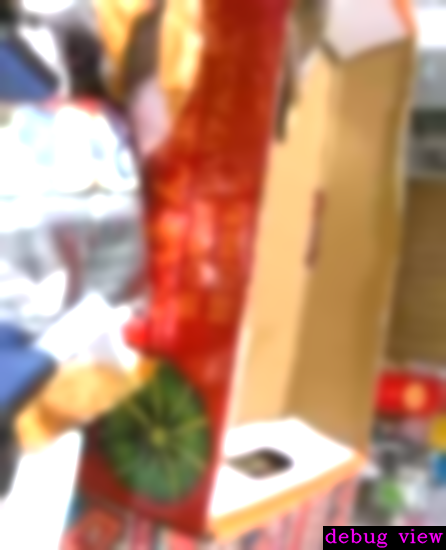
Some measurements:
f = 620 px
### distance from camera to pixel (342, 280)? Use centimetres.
44.8 cm

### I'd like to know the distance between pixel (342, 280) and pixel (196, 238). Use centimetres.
22.6 cm

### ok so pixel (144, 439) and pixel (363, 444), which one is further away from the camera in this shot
pixel (363, 444)

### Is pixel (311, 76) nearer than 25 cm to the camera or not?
no

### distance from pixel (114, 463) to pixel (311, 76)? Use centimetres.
31.2 cm

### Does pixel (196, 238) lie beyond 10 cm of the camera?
yes

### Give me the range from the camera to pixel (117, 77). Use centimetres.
22.1 cm

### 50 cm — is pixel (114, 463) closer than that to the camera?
yes

